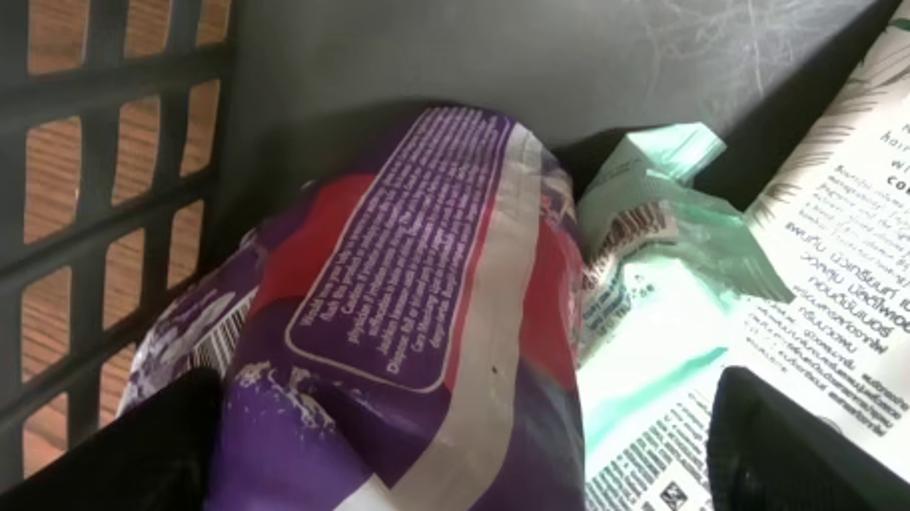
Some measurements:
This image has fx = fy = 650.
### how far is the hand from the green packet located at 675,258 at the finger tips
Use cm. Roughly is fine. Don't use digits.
Five centimetres.

